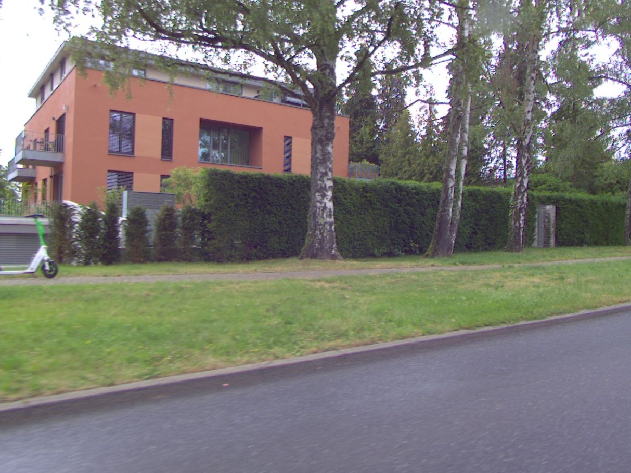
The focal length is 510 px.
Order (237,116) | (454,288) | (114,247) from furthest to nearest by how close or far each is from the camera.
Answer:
(237,116), (114,247), (454,288)

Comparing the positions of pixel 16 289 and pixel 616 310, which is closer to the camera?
pixel 16 289

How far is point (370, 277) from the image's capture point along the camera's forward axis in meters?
9.47

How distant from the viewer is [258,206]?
15488 mm

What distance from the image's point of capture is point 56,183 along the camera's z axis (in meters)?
27.7

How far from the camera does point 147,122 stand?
26167mm

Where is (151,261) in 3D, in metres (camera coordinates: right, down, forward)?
(-4.22, 0.62, 12.82)

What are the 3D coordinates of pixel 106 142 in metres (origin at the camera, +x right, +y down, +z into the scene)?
(-10.77, -4.67, 25.22)

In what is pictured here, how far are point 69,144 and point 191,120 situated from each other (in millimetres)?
6743

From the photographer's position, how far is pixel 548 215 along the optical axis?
87.6ft

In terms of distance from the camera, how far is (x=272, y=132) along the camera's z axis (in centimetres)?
3119

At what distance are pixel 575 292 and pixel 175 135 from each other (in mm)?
22482

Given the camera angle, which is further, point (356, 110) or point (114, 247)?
point (356, 110)

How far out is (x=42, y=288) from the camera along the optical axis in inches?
288

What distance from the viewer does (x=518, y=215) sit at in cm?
2075

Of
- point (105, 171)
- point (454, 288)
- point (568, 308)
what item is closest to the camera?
point (568, 308)

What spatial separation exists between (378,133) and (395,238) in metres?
29.4

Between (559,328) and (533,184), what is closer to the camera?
(559,328)

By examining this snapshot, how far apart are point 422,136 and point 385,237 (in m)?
22.4

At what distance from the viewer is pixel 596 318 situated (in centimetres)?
775

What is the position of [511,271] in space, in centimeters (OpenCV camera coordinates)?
(410, 70, 1140)

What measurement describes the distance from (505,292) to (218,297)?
14.8 ft

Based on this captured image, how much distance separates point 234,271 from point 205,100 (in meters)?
20.1
